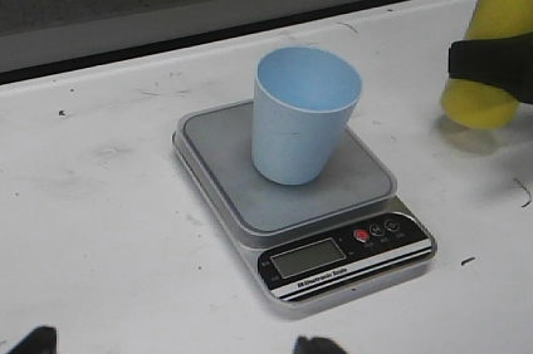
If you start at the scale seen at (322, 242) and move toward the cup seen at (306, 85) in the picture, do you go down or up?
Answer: up
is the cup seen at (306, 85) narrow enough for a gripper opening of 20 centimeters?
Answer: yes
